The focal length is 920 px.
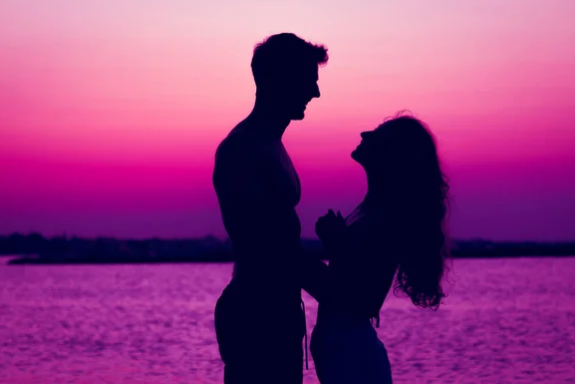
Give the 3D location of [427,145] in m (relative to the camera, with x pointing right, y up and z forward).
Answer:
(0.53, 0.18, 3.52)

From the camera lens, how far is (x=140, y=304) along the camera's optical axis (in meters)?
44.6

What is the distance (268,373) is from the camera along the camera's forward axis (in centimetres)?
370

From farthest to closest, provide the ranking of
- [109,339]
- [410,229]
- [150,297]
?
1. [150,297]
2. [109,339]
3. [410,229]

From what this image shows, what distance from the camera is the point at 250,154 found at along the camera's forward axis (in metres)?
3.55

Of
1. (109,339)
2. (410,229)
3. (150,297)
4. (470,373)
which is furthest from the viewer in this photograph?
(150,297)

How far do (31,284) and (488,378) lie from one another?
57.1 metres

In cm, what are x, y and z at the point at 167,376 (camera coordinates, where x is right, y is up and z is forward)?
(-244, -376, 1880)

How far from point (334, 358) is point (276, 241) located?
49 centimetres

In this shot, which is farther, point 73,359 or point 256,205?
point 73,359

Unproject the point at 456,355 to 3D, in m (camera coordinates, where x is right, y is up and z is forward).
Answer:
(4.11, -3.96, 22.37)

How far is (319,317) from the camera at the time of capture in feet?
11.6

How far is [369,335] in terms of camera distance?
3.44 meters

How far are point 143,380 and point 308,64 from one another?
15.3 meters

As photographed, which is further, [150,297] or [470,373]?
[150,297]

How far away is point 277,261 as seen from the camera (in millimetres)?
3560

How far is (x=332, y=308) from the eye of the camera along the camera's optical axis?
347 cm

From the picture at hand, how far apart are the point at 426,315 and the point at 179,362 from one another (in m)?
18.0

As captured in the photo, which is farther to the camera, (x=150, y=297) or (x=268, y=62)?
(x=150, y=297)

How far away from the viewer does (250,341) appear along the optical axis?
3.69m

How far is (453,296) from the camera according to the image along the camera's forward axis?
164 ft

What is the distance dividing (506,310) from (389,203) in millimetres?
36888

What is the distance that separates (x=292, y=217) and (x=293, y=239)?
8 centimetres
